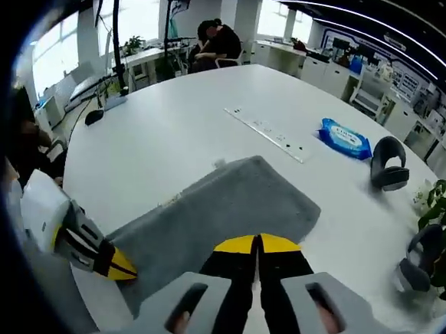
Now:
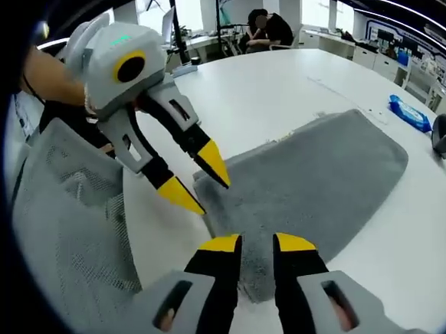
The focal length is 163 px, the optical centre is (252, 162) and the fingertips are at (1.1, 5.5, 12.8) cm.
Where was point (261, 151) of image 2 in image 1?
[148, 219]
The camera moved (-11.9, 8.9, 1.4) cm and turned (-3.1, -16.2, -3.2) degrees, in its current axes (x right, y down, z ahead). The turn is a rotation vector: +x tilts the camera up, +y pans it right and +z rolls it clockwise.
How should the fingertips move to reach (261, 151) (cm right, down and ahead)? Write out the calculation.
In image 1: (148, 219)
Lens distortion: too large to triangulate
Depth by eye ≈ 25.3 cm
Right of the camera = (x - centre x) * depth / focal length = (261 - 252) * 25.3 / 163 = 1.4 cm
Down from the camera = (y - centre y) * depth / focal length = (151 - 162) * 25.3 / 163 = -1.7 cm
Offset = (right, down, depth) - fingertips = (1.4, -1.7, 25.3) - (1.1, 5.5, 12.8) = (0.3, -7.2, 12.5) cm
Is that point where the fingertips would close? no
